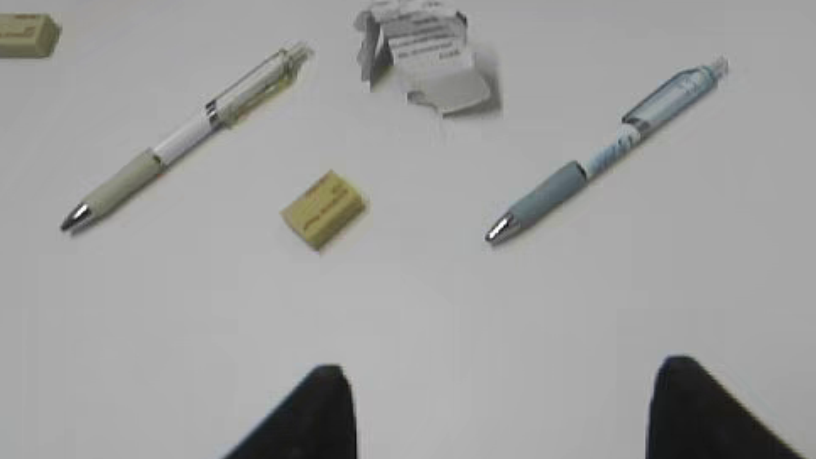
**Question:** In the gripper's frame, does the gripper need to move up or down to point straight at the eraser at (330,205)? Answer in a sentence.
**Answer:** The gripper should go down.

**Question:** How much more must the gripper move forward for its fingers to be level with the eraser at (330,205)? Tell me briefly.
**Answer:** 25.1 centimeters from the fingertips.

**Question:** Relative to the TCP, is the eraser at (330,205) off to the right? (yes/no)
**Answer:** No

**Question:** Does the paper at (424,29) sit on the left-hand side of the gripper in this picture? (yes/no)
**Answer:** Yes

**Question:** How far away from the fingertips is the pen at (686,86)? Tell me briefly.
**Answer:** roughly 29.9 centimeters

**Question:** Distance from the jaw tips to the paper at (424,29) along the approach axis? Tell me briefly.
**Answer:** Close to 29.5 centimeters.

